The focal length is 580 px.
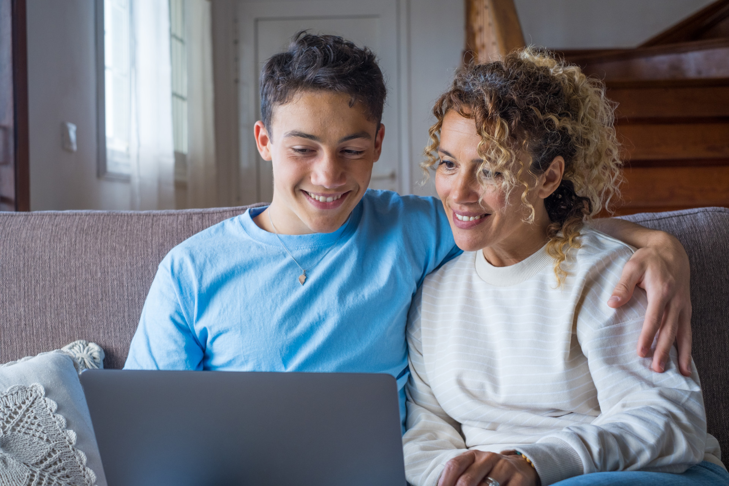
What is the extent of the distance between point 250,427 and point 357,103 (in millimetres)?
633

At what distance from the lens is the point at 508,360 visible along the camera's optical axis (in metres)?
1.00

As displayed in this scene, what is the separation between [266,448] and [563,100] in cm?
77

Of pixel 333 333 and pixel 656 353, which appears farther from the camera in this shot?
pixel 333 333

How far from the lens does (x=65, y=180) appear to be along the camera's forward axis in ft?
8.02

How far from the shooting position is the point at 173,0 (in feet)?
11.3

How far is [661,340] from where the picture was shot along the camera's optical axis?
2.94ft

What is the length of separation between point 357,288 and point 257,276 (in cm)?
19

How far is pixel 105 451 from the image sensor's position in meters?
0.71

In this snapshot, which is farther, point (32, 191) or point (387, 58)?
point (387, 58)

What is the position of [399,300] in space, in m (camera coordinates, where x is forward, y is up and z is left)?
(1.13, -0.11, -0.07)

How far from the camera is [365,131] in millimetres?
1078

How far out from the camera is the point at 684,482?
814 mm

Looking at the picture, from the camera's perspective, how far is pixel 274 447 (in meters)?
0.67

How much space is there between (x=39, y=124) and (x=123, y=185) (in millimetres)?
731

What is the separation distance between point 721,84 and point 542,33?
2.13 metres

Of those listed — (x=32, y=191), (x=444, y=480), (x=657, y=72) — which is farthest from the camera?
(x=657, y=72)

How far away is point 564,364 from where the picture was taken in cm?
95

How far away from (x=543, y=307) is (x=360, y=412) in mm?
465

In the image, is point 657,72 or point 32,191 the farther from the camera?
point 657,72

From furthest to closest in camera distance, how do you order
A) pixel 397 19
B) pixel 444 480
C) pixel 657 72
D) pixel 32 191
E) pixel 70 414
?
pixel 397 19 > pixel 657 72 > pixel 32 191 > pixel 70 414 > pixel 444 480

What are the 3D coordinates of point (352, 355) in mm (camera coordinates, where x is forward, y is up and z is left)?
(1087, -213, 23)

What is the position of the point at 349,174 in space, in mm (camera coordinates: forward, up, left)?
(1084, 128, 28)
